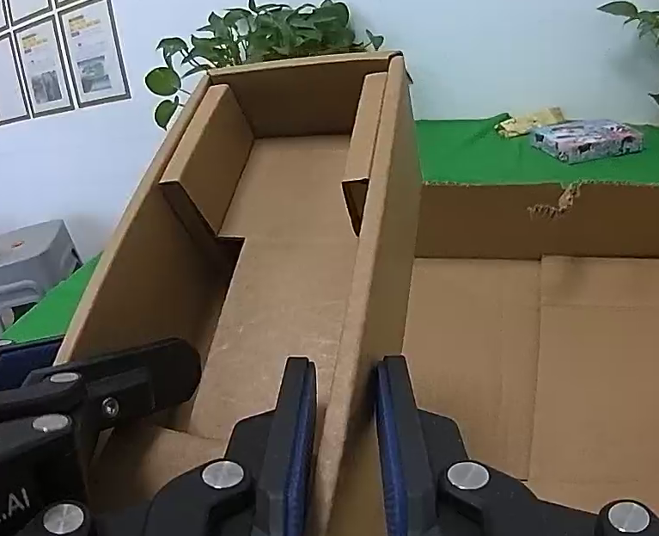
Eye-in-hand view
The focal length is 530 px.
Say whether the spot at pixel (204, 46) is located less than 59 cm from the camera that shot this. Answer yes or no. no
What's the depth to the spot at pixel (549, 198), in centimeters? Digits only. 34.4
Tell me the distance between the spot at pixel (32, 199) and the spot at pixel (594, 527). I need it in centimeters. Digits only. 227.4
